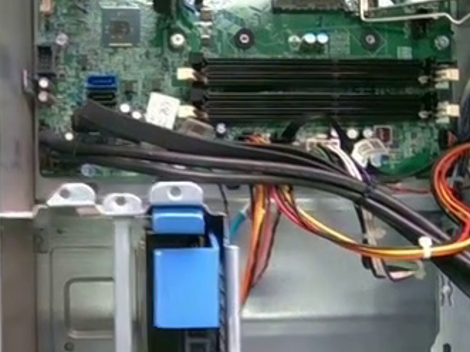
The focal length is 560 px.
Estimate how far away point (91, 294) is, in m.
0.338
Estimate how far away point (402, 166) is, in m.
0.333
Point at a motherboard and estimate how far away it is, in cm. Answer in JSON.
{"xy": [205, 0], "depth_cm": 32.6}
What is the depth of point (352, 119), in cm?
32.5
